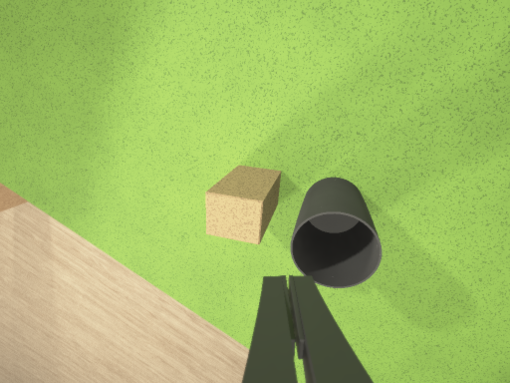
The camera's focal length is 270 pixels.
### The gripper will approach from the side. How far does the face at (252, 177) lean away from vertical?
about 0°

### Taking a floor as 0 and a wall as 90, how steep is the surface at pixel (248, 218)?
about 0°

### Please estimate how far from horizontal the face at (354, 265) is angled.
about 89°

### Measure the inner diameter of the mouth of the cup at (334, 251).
about 0.045 m

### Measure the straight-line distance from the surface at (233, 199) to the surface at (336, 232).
about 0.095 m

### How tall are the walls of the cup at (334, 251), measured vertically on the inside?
about 0.061 m

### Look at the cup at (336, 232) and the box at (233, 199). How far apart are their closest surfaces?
about 0.018 m

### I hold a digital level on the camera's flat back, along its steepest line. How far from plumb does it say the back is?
about 65°

